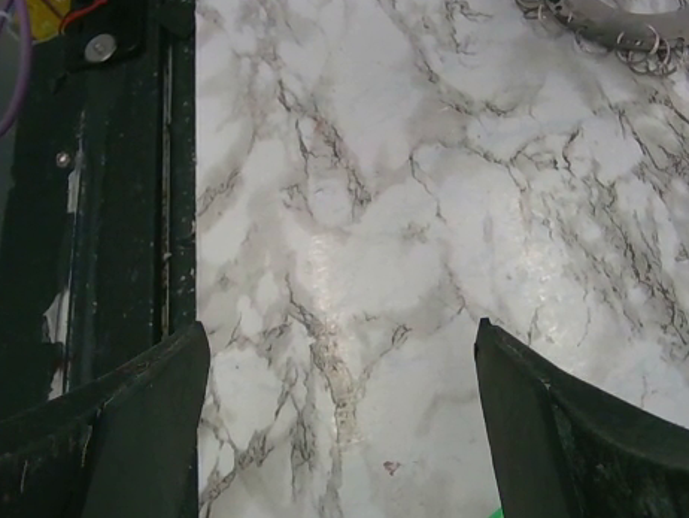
[request] what depth is point 129,347 at
I need it in mm. Number only.
[reply] 368
[request] Of point 630,321 and point 345,285, is the latter farther from the camera? Return a boolean.
[reply] True
[request] From the camera, how far is point 215,78, in mm? Number only.
[reply] 438
[request] I'm wondering how far point 630,321 is from point 215,78. I need it in mm. Number only.
[reply] 327
[request] Tell me the distance from the viewpoint to point 428,45. I need it in mm. Number only.
[reply] 393
[request] Say whether point 664,48 is located less than 200 millimeters from the camera that shot this. Return a boolean.
[reply] False
[request] Camera distance of point 200,363, in mm? Number only.
[reply] 143
